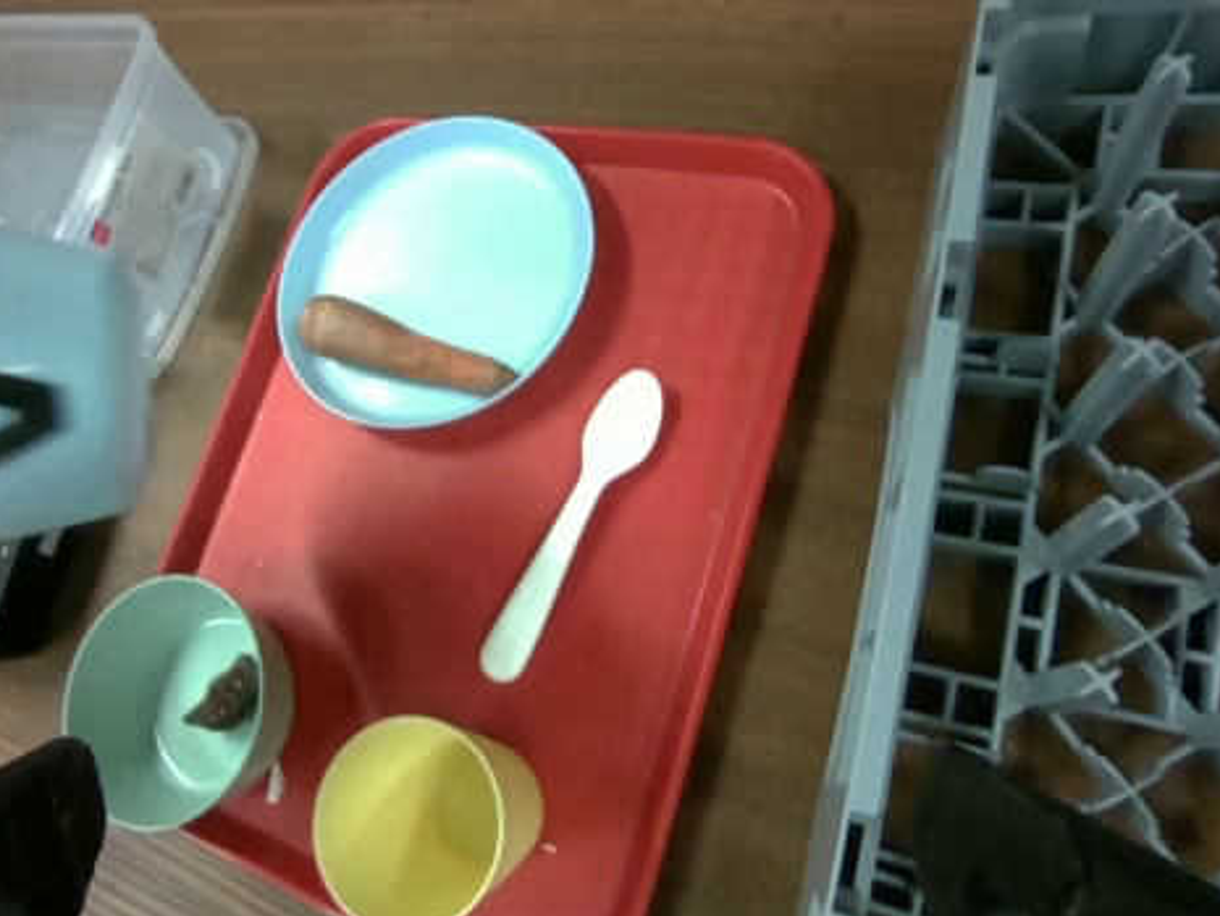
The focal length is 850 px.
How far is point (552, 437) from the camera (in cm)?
42.4
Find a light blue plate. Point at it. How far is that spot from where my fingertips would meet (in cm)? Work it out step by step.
Where the fingertips would meet: at (504, 782), depth ≈ 9.5 cm
Light blue plate: at (447, 232), depth ≈ 47.8 cm
Forward = object depth - fingertip depth = 47.8 - 9.5 = 38.3 cm
Right of the fingertips ≈ -3.3 cm
Down from the fingertips ≈ -16.8 cm
Total distance = sqrt(forward^2 + right^2 + down^2) = sqrt(38.3^2 + (-3.3)^2 + (-16.8)^2) = 42.0 cm
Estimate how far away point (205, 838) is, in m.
0.419
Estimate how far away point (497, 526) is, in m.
0.420
